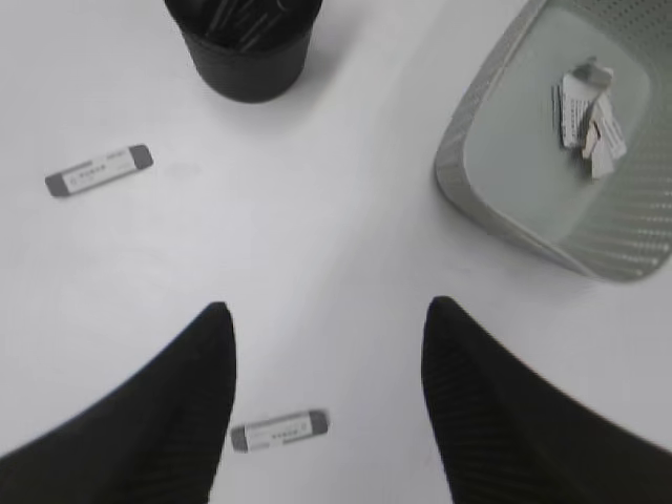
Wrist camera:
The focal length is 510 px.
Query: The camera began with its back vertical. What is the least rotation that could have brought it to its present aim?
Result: Approximately 82 deg
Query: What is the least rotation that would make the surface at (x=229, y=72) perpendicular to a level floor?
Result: Approximately 1 deg
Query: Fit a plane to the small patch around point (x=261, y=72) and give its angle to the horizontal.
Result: Approximately 90 deg
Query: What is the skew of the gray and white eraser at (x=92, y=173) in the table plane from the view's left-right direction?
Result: Approximately 22 deg
